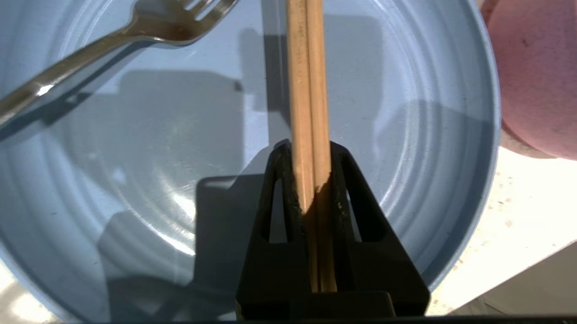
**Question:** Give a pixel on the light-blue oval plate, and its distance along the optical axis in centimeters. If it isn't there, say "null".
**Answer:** x=135, y=179, 13 centimeters

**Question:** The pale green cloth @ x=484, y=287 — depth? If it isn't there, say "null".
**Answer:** null

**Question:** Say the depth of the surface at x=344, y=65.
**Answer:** Around 14 centimeters.

